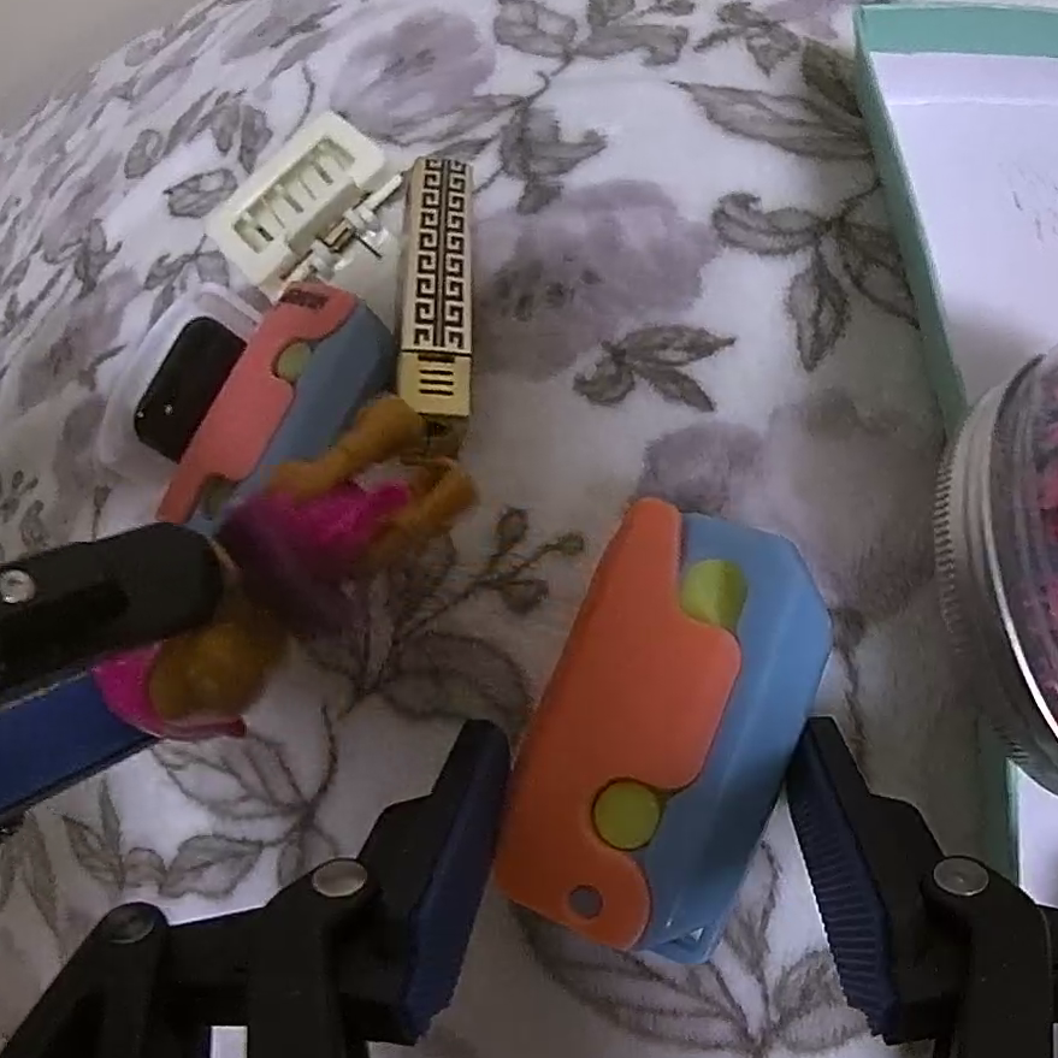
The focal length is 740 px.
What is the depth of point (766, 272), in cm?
15.8
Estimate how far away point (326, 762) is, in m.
0.145
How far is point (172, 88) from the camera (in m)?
0.280
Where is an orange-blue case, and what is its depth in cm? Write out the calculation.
Location: (663, 743)
Edges: (549, 680), (784, 781)
Apparent size = sqrt((784 - 549)**2 + (781 - 680)**2) = 256 px
Actual size ~ 4.0 cm
Depth = focal length * actual size / apparent size = 740 * 4.0 / 256 = 11.6 cm
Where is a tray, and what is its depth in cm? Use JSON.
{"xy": [904, 177], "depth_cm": 12.3}
